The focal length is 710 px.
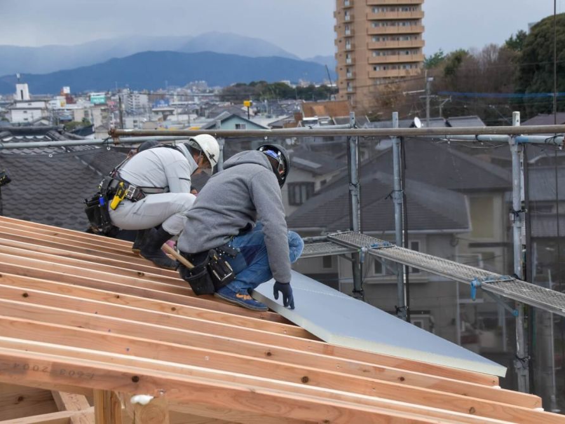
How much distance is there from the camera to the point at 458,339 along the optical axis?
733cm

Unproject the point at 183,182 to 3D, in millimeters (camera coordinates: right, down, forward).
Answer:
(-772, -229, 5555)

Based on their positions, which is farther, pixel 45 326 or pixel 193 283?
pixel 193 283

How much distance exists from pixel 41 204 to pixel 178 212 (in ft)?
12.1

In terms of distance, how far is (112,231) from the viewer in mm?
6701

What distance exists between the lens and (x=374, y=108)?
2288 inches

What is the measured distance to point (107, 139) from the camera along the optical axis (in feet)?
26.6

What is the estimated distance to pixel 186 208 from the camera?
17.6 feet

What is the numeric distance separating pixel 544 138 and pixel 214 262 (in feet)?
8.55

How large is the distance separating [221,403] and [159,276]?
2759 millimetres

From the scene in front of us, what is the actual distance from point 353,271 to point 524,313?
85.4 inches

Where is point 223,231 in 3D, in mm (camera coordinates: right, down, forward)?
(-370, 123, 4432)

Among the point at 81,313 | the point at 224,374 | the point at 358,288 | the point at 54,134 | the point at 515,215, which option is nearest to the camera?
the point at 224,374

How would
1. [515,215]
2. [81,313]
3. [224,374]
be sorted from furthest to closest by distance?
[515,215] → [81,313] → [224,374]

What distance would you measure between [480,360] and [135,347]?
2189 millimetres

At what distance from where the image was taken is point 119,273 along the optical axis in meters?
4.76

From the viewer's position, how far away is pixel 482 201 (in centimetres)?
662

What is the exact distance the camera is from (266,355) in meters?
3.33

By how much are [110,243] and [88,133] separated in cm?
2873

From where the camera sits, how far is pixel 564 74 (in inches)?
1517

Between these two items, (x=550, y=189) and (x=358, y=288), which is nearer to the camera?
(x=550, y=189)

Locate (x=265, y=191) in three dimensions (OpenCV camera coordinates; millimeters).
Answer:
(-99, -126, 4258)

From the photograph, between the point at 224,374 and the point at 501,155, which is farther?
the point at 501,155
